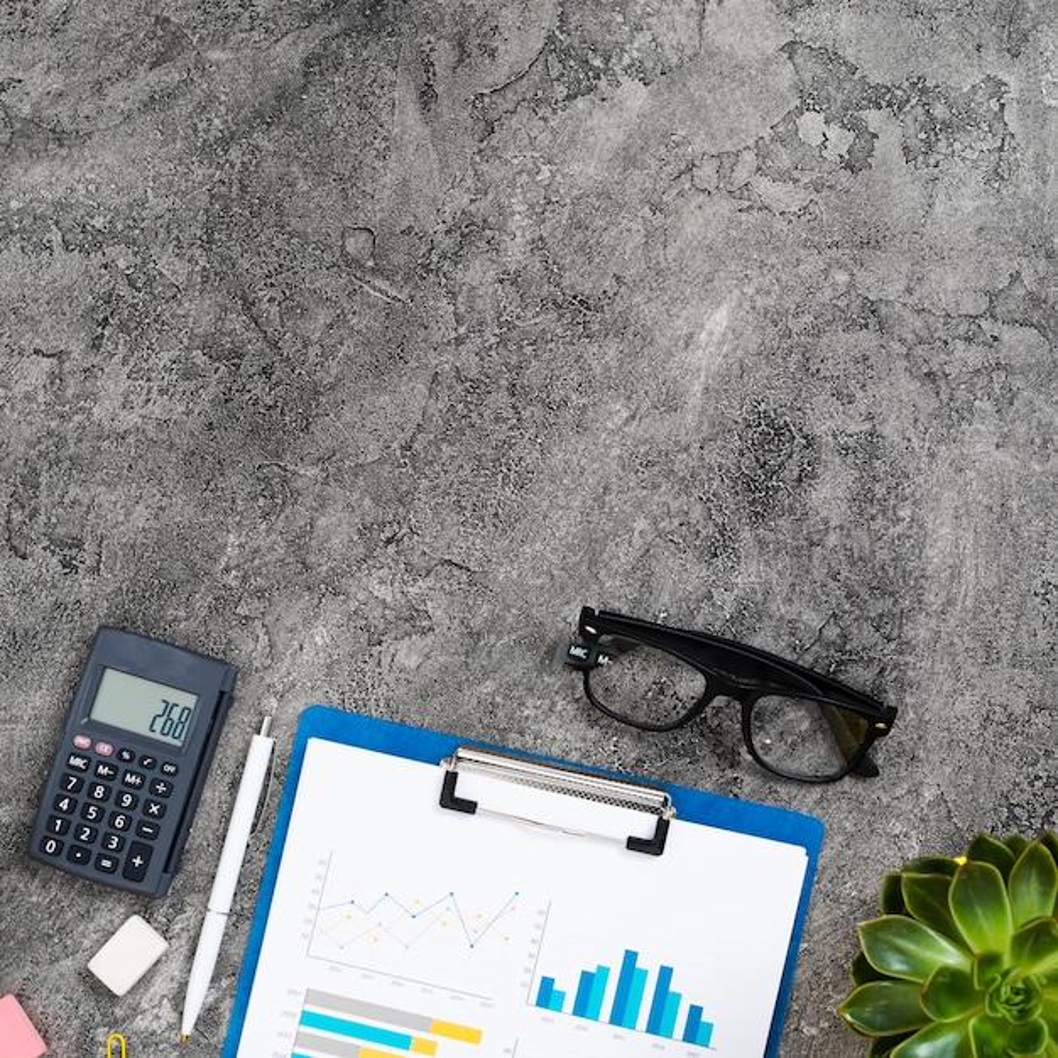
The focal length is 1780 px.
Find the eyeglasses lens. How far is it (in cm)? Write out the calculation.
Position in the image: (807, 736)
Endpoints: (751, 727), (862, 744)
Span in the image = √((862 − 751)² + (744 − 727)²) = 112 px
Physical span ≈ 4.9 cm
Distance from the camera = focal length × physical span / span in the image = 1780 × 4.9 / 112 = 77.9 cm
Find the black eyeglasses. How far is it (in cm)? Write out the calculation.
Position in the image: (736, 671)
Endpoints: (570, 644), (888, 732)
Span in the image = √((888 − 570)² + (732 − 644)²) = 330 px
Physical span ≈ 14.2 cm
Distance from the camera = focal length × physical span / span in the image = 1780 × 14.2 / 330 = 76.6 cm
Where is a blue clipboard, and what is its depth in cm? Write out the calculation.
Position in the image: (450, 796)
Endpoints: (278, 812), (820, 842)
Span in the image = √((820 − 278)² + (842 − 812)²) = 543 px
Physical span ≈ 23.5 cm
Distance from the camera = focal length × physical span / span in the image = 1780 × 23.5 / 543 = 77.0 cm
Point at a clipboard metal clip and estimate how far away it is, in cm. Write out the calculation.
Position in the image: (561, 786)
Endpoints: (441, 764), (675, 815)
Span in the image = √((675 − 441)² + (815 − 764)²) = 239 px
Physical span ≈ 10.2 cm
Distance from the camera = focal length × physical span / span in the image = 1780 × 10.2 / 239 = 76.0 cm
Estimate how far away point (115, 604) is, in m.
0.77
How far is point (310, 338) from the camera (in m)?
0.78
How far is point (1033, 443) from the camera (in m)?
0.78
